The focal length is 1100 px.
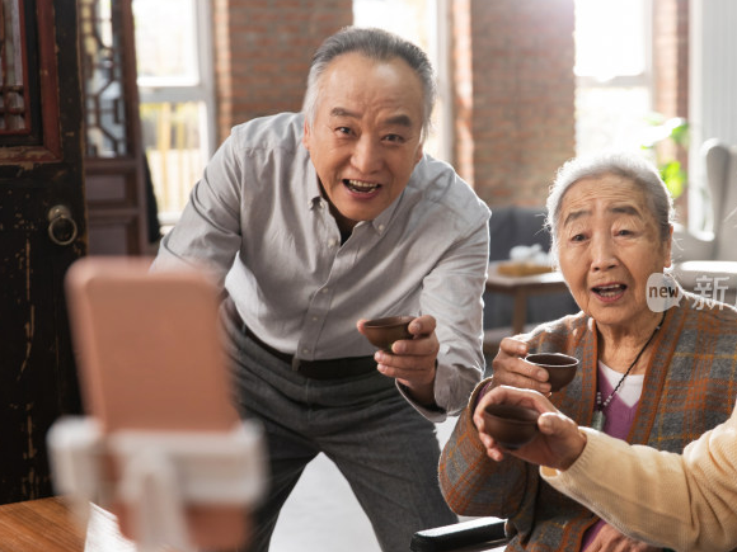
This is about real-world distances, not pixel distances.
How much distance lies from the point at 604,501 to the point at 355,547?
100 inches

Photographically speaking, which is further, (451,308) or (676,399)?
(451,308)

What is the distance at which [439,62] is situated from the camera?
8252 mm

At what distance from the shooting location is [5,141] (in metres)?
2.37

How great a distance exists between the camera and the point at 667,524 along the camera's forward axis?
4.84 ft

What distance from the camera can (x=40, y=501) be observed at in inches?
78.4

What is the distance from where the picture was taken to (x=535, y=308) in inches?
281

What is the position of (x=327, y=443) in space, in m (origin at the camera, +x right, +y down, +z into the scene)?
(-0.09, 0.37, 2.45)

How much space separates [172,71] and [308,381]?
5.39 metres

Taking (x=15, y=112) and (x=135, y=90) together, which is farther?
(x=135, y=90)

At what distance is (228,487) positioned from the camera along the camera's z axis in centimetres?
62

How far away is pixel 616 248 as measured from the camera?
192 centimetres

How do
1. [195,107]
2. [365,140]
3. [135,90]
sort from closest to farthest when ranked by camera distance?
[365,140], [135,90], [195,107]

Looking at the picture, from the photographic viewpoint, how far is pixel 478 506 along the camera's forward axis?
6.07 feet

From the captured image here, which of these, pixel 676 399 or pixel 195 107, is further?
pixel 195 107

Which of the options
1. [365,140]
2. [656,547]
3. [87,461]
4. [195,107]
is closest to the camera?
[87,461]

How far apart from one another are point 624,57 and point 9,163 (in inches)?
290

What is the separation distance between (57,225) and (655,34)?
7457 millimetres

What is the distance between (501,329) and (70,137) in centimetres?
463

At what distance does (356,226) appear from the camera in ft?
7.68

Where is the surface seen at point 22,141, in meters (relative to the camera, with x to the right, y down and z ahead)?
(-0.74, -0.29, 2.39)

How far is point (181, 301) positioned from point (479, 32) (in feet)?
25.4

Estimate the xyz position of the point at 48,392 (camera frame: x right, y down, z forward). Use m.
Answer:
(-0.70, 0.26, 2.45)
